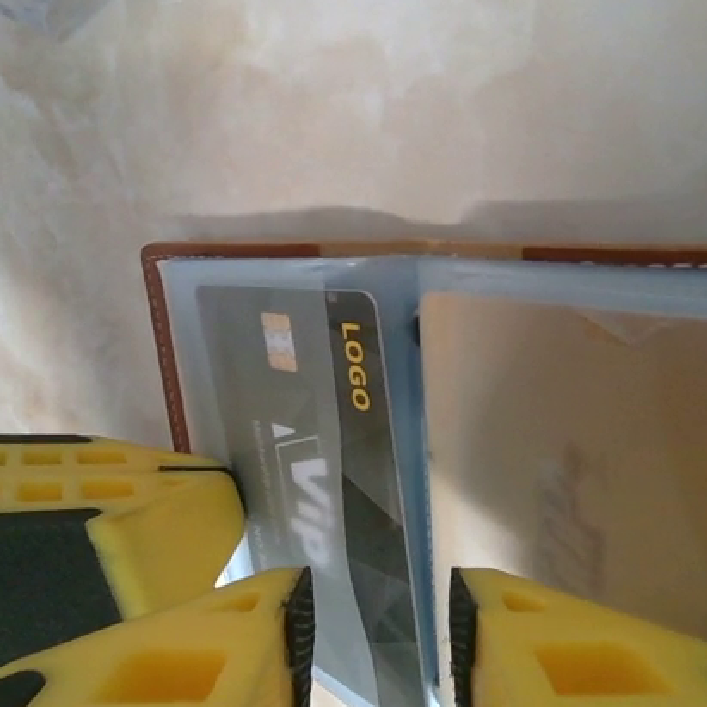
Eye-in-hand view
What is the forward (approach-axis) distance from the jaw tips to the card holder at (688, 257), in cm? 1.5
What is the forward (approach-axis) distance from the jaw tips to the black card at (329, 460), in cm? 3.4
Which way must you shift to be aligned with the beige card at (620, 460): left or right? right
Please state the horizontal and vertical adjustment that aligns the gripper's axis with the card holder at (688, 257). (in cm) right by 4.0, then up by 4.5
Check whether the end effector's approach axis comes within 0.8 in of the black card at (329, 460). yes
